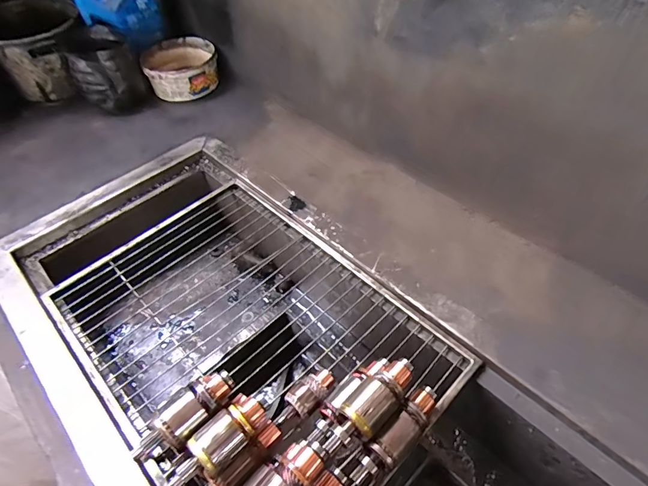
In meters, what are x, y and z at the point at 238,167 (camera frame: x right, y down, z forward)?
(-0.191, -0.168, 0.914)

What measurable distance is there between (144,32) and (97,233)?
576 millimetres

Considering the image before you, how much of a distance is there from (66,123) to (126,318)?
61.1 centimetres

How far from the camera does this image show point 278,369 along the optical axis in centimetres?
62.8

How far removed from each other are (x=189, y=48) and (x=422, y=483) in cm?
116.7

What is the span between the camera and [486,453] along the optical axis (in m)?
0.70

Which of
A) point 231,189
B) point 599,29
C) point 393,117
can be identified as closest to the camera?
point 599,29

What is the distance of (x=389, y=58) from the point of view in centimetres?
70.9

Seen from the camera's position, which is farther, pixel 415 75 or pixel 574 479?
pixel 415 75

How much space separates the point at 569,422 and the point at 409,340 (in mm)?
232

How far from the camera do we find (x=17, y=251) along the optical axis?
0.76m

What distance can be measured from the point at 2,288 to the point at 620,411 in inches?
38.16

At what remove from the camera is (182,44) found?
1.14 metres

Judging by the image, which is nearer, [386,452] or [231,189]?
[386,452]

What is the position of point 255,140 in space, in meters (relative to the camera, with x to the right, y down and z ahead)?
(-0.164, -0.245, 0.975)

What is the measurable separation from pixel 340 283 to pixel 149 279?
348mm

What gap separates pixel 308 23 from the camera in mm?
810

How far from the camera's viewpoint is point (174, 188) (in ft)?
3.08

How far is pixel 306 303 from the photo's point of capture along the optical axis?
0.71m

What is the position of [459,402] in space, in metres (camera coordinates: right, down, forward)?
(0.243, 0.286, 0.732)

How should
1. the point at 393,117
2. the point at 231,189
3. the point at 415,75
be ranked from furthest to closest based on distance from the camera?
1. the point at 231,189
2. the point at 393,117
3. the point at 415,75

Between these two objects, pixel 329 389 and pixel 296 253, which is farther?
pixel 296 253

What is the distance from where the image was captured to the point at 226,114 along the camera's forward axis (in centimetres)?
105.1
